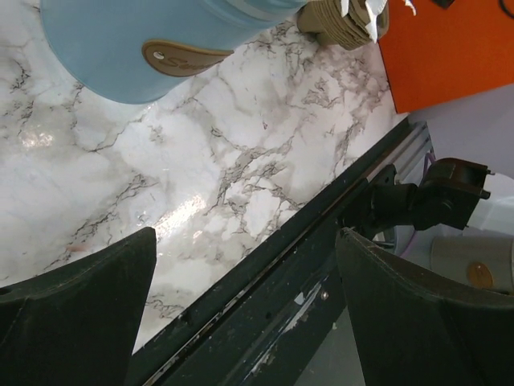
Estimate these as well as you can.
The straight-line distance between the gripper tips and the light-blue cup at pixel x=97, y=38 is 14.4cm.
